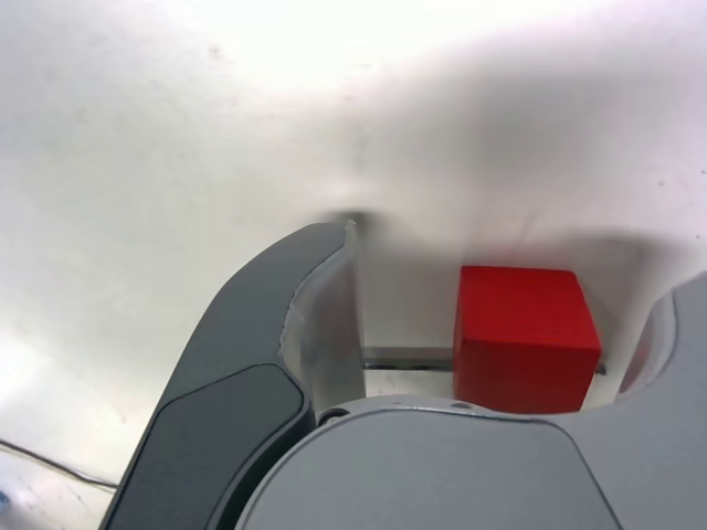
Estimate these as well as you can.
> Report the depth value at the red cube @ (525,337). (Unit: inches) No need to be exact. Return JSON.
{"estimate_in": 5}
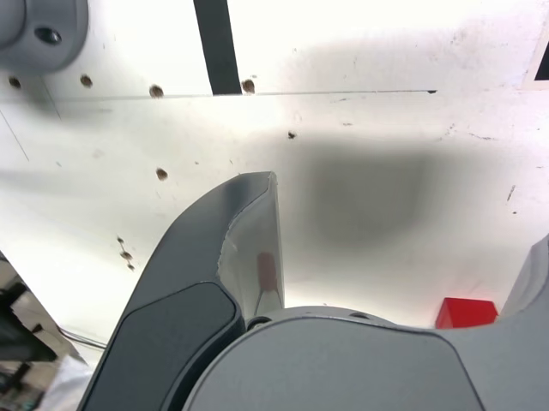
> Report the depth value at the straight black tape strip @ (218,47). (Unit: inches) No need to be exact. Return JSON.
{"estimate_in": 8}
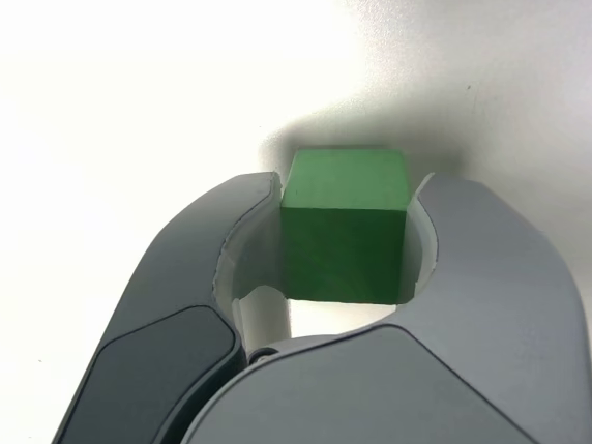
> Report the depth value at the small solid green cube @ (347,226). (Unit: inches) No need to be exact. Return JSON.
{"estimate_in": 4}
